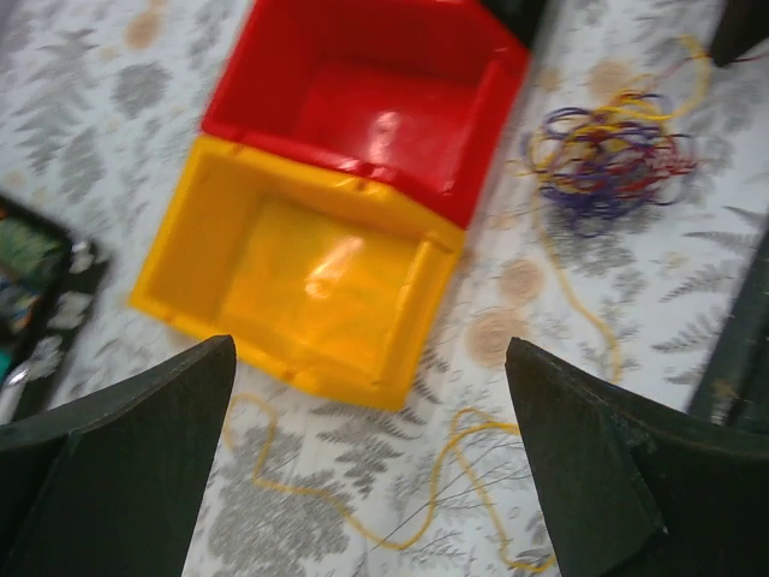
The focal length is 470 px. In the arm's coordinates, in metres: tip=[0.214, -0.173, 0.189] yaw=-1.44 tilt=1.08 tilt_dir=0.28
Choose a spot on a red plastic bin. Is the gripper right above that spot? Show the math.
Red plastic bin: at (391, 93)
Spot straight below the gripper: (445, 366)
Offset right in the image ≈ -0.034 m
Offset up in the image ≈ 0.202 m
Image right, in the arm's axes = (cos(yaw), sin(yaw)) = (cos(-1.44), sin(-1.44)) = (0.130, -0.991)
Image up, in the arm's axes = (-sin(yaw), cos(yaw)) = (0.991, 0.130)
Move = offset right × image right + offset up × image up = -0.034 × (0.130, -0.991) + 0.202 × (0.991, 0.130) = (0.196, 0.060) m
New position = tip + move = (0.214, -0.173) + (0.196, 0.060) = (0.410, -0.113) m
Distance to move = √(0.196² + 0.060²) = 0.205 m
Lined up (within 0.02 m)? 0.205 ≥ 0.02, so no
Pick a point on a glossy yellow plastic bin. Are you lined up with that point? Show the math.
Glossy yellow plastic bin: at (310, 263)
Spot straight below the gripper: (445, 366)
Offset right in the image ≈ -0.097 m
Offset up in the image ≈ 0.075 m
Image right, in the arm's axes = (cos(yaw), sin(yaw)) = (cos(-1.44), sin(-1.44)) = (0.130, -0.991)
Image up, in the arm's axes = (-sin(yaw), cos(yaw)) = (0.991, 0.130)
Move = offset right × image right + offset up × image up = -0.097 × (0.130, -0.991) + 0.075 × (0.991, 0.130) = (0.062, 0.106) m
New position = tip + move = (0.214, -0.173) + (0.062, 0.106) = (0.276, -0.067) m
Distance to move = √(0.062² + 0.106²) = 0.123 m
Lined up (within 0.02 m)? 0.123 ≥ 0.02, so no
